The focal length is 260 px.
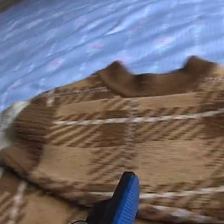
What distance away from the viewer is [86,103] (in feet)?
0.941

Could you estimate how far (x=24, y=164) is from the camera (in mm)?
246

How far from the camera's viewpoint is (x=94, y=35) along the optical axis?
0.460 m

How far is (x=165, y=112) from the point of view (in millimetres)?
248

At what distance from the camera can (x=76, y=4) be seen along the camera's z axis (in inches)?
27.40

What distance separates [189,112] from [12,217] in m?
0.191

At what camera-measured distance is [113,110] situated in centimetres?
26.9

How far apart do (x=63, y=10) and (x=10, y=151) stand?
524mm

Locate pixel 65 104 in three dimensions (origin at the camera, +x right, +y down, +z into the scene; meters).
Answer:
(-0.055, -0.008, 0.303)

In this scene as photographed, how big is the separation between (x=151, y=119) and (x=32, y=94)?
176 mm

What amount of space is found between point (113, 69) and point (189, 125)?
0.394ft

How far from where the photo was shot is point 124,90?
0.945 feet

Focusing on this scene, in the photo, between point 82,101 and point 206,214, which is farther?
point 82,101

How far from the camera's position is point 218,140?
0.675 ft

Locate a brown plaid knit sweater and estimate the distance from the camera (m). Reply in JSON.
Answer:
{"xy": [203, 137], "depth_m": 0.215}

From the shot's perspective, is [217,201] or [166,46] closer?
[217,201]

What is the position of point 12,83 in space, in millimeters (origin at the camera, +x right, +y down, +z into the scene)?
(-156, -42, 387)

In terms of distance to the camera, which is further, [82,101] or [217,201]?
[82,101]
